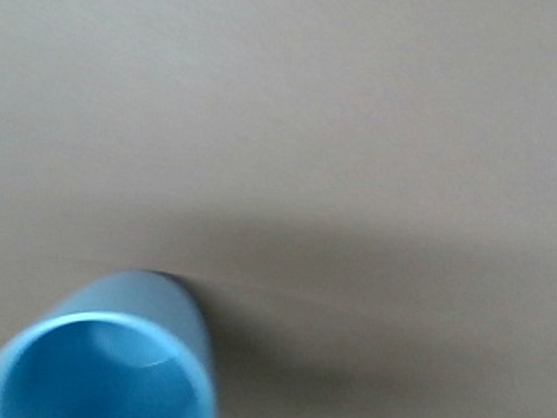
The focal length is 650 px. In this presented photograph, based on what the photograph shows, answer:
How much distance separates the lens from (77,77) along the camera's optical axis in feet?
0.989

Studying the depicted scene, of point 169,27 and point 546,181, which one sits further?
point 546,181

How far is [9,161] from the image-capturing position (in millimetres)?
306

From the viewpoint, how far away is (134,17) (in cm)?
29.8

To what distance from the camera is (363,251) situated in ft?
1.071

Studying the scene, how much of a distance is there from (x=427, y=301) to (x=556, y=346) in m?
0.075

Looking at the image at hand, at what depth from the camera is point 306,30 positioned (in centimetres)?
30.5

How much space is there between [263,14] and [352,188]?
0.093 m

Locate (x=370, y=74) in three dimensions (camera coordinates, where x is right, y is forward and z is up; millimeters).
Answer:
(44, 311, 64)

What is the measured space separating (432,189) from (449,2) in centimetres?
9.0

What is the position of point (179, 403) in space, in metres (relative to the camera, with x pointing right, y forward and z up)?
(-0.043, 0.281, -0.085)

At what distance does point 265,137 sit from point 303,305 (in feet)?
0.284

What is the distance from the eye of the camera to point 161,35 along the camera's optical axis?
11.85 inches

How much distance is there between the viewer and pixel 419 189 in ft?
1.058

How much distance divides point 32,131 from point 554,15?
255 millimetres

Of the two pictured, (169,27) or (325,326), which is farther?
(325,326)

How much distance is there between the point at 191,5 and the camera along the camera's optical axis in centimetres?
29.9

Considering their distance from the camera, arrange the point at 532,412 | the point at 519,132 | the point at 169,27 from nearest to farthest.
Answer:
the point at 169,27, the point at 519,132, the point at 532,412

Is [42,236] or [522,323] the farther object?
[522,323]

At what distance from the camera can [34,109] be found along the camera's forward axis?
11.92 inches

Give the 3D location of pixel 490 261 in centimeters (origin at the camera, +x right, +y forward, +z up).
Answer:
(10.9, 33.2, -2.7)

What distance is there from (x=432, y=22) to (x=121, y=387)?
0.225 metres

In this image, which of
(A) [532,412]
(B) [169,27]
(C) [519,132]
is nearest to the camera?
(B) [169,27]
